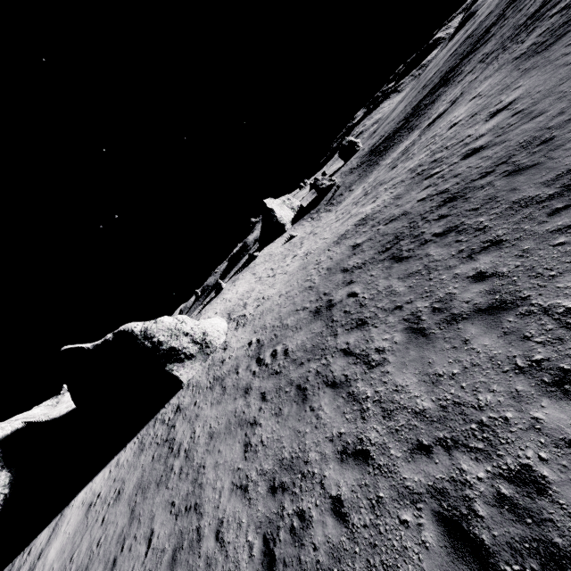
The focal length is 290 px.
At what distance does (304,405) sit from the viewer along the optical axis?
855 cm

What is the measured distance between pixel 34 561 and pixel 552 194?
26151 mm

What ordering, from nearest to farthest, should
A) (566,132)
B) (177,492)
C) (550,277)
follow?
(550,277)
(566,132)
(177,492)

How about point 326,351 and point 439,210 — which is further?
point 439,210

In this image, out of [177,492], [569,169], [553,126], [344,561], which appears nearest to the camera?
[344,561]

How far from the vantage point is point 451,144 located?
15.2 m

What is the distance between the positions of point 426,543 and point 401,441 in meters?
1.54

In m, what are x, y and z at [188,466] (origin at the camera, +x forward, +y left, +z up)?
(11.30, 3.83, -7.15)

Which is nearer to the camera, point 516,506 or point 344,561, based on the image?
point 516,506

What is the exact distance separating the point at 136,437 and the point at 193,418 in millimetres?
6706

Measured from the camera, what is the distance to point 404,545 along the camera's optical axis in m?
4.21

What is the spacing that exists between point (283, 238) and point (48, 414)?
40105 millimetres

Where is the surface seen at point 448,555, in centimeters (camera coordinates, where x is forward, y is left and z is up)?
(376, -215, -356)

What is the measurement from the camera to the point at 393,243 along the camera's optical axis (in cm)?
1177

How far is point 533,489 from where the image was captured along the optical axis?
356cm

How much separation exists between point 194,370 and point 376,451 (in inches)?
661

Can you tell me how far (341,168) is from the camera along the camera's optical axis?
224 ft

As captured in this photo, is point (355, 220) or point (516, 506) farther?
point (355, 220)

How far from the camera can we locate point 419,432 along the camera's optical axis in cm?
522

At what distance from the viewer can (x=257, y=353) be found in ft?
48.0

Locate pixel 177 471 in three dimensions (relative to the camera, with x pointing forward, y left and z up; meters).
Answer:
(11.59, 4.37, -7.55)

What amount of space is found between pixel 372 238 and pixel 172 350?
14.8m

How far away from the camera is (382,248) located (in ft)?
40.2
